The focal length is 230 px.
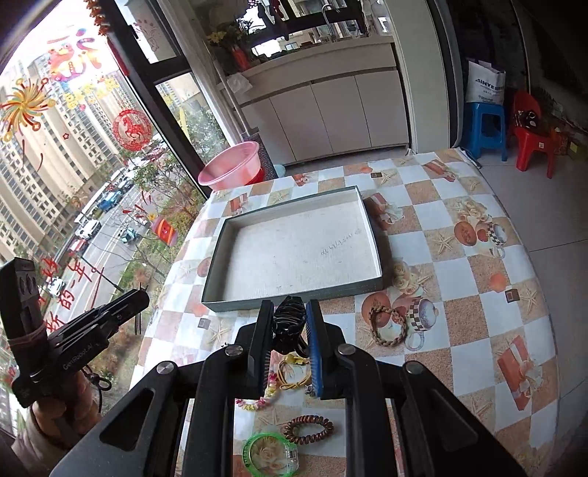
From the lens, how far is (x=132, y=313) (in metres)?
0.166

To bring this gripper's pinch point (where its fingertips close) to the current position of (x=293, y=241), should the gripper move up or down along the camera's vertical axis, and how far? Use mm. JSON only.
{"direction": "up", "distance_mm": 52}

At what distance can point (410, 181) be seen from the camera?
0.410m

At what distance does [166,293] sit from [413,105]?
1513 mm

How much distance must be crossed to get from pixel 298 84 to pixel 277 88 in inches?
5.64

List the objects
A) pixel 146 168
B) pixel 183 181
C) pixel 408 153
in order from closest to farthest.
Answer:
1. pixel 146 168
2. pixel 183 181
3. pixel 408 153

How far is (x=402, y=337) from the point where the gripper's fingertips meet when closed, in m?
0.195

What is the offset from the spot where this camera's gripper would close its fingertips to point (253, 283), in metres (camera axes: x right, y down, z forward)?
(-0.062, 0.021, 0.258)

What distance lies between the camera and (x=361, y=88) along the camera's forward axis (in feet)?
3.571

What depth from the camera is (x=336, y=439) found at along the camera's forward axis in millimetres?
193

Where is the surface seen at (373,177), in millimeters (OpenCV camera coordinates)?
(191, -162, 459)

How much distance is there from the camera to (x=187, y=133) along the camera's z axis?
117.7 centimetres

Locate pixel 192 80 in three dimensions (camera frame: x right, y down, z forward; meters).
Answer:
(-0.682, -1.217, 1.163)

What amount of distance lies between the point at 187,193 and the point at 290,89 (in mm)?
924

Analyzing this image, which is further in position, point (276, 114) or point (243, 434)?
point (276, 114)

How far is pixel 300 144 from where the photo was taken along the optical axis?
1.513 meters

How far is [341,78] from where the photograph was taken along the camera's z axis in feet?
3.484

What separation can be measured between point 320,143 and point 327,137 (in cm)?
7.5

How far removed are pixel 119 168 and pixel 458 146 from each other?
6.620ft

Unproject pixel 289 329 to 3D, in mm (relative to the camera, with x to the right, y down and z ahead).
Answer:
(1, 40, 110)

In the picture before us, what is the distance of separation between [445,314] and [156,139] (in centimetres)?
137.4

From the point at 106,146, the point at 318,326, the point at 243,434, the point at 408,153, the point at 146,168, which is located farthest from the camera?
the point at 408,153

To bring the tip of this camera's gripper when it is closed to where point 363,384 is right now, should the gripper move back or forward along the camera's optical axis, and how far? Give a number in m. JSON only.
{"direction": "back", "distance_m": 0.072}

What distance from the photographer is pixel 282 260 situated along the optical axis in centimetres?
39.6

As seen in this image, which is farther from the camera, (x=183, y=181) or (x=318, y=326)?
(x=183, y=181)

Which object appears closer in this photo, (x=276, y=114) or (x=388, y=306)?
(x=388, y=306)

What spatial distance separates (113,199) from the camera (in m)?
0.769
